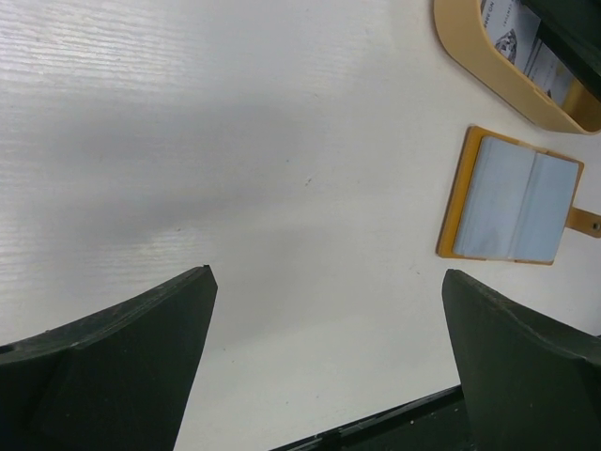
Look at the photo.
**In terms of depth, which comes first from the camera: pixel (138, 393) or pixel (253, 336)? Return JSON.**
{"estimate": "pixel (138, 393)"}

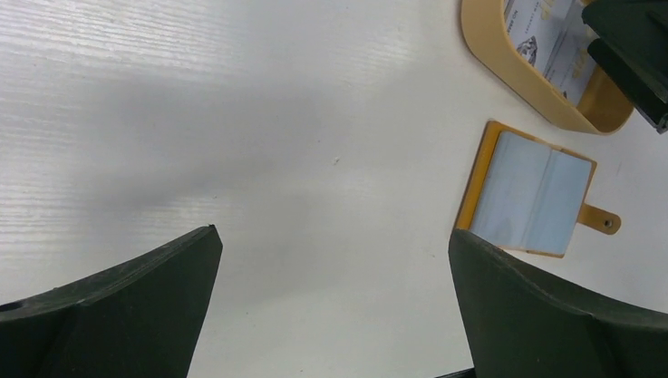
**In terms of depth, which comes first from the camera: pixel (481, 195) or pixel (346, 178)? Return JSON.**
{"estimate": "pixel (346, 178)"}

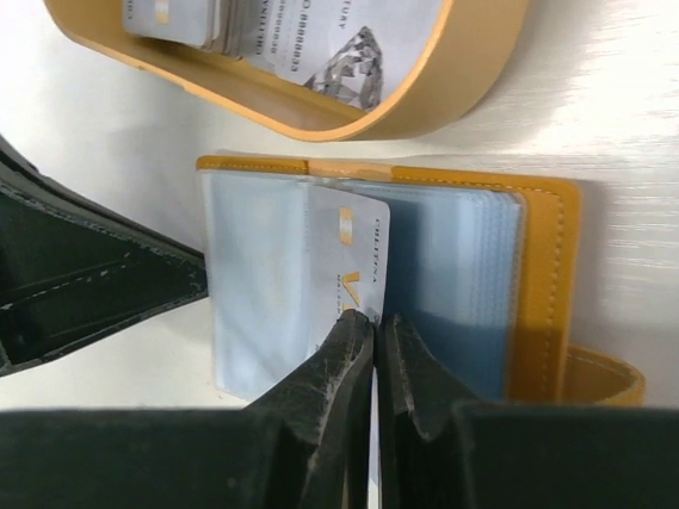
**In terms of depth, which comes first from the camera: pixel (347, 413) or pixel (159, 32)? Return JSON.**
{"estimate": "pixel (347, 413)"}

